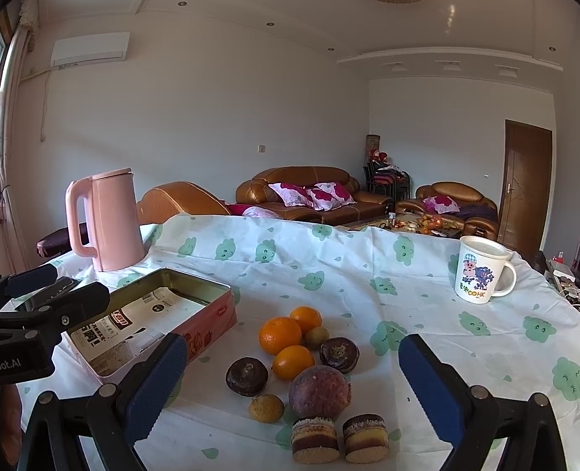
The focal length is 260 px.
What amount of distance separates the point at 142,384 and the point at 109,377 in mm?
156

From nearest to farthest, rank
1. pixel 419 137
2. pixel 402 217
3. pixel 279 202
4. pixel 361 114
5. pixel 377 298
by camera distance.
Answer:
pixel 377 298, pixel 402 217, pixel 279 202, pixel 419 137, pixel 361 114

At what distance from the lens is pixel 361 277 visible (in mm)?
448

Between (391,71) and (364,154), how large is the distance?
1.770 meters

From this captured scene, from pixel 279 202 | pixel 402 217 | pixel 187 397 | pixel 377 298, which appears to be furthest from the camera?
pixel 279 202

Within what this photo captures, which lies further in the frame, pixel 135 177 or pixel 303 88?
pixel 303 88

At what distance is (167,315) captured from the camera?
326 millimetres

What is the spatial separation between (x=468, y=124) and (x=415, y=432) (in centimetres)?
465.1

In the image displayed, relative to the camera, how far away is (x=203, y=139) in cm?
255.0

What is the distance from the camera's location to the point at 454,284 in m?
0.416

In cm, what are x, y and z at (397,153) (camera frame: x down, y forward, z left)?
(-156.2, 429.5, -196.5)

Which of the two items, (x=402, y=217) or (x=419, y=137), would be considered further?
(x=419, y=137)

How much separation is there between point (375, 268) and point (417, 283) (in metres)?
0.090

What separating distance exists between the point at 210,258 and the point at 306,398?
423mm

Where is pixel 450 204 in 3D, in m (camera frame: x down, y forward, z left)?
(-0.491, 3.072, -2.223)

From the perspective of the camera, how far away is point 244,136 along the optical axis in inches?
114.48

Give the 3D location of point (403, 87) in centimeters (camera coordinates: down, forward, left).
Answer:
(-281.9, 389.1, -208.4)

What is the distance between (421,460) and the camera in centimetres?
12.2

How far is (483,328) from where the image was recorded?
0.280 m

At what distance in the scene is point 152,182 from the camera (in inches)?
89.26

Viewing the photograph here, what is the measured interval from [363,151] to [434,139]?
139.1 cm

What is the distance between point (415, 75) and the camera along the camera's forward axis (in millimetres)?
3600

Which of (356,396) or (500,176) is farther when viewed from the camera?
(500,176)
